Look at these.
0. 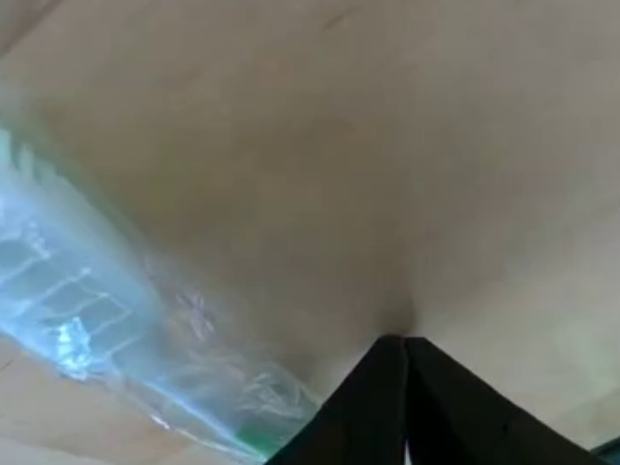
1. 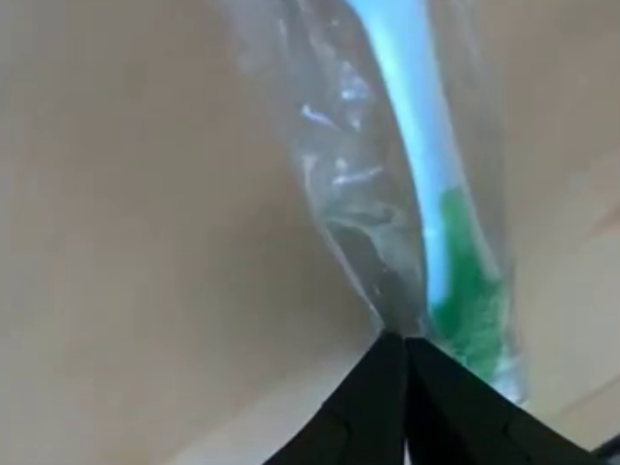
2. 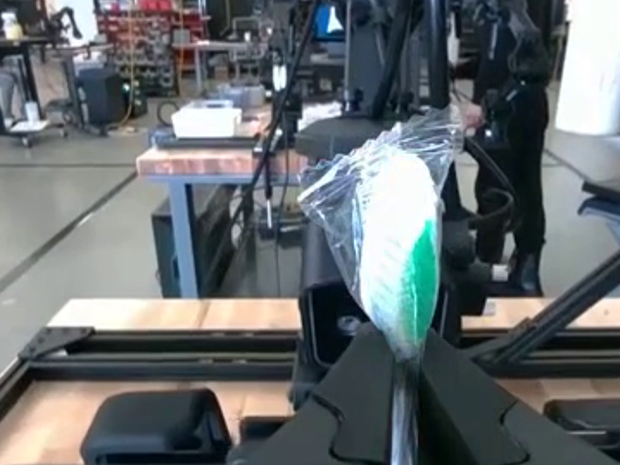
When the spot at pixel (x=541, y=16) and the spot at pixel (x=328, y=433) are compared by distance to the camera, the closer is the spot at pixel (x=328, y=433).
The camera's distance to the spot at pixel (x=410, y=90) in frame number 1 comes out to 9.0 cm.
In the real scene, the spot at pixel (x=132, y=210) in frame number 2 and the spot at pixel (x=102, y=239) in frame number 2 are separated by 51.8 cm, point to point.
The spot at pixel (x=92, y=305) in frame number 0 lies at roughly 8.9 cm from the camera.
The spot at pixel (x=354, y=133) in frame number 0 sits 6.9 cm from the camera.
